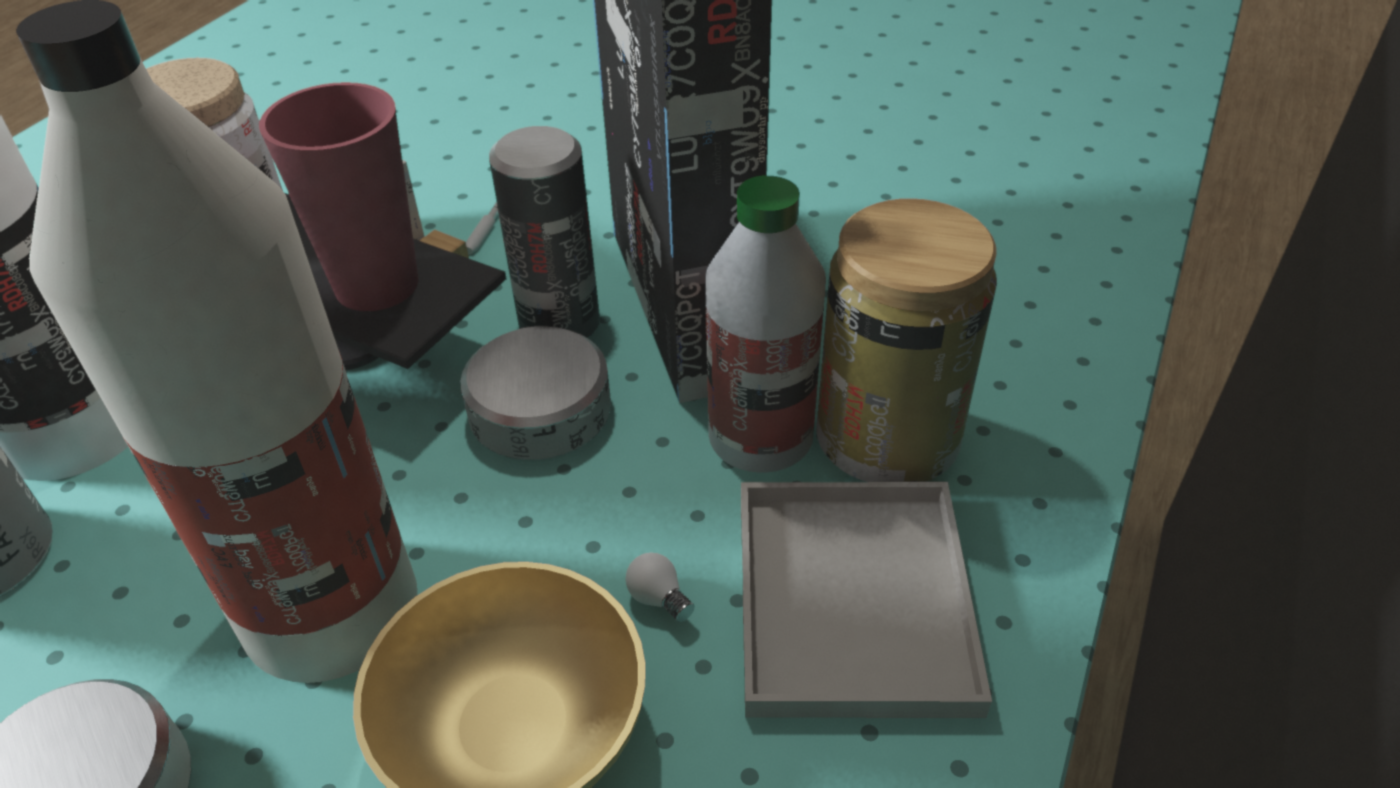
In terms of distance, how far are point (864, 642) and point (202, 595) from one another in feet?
1.111

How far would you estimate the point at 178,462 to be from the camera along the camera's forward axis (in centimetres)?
40.6

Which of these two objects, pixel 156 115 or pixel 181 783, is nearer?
pixel 156 115

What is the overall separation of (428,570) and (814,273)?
0.829ft

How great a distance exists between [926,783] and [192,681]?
349 millimetres

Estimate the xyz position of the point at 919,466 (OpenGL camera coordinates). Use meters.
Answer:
(0.119, -0.039, -0.580)

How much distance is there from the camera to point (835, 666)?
0.513 meters

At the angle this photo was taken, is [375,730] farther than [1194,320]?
No

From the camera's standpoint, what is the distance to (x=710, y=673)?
0.515m

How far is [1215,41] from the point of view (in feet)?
3.180

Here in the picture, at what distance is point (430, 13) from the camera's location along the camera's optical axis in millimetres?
1040

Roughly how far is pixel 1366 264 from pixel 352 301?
83.6 cm

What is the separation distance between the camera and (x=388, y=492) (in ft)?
1.970

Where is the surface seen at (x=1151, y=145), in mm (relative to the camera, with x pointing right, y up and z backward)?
(357, 196, -846)

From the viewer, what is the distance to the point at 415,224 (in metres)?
0.722

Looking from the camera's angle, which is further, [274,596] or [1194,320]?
[1194,320]

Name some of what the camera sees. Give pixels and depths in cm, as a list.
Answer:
- plug [482,230]: 76.4 cm
- bowl [501,683]: 50.8 cm

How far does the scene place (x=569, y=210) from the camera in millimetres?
615
